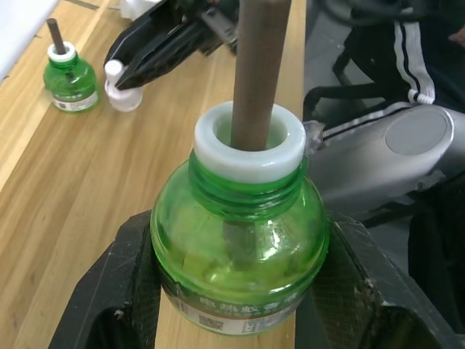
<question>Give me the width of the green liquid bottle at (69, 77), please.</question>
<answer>About 4.3 centimeters across.</answer>
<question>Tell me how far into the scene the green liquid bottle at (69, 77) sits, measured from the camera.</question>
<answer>Maybe 26.9 centimeters.</answer>
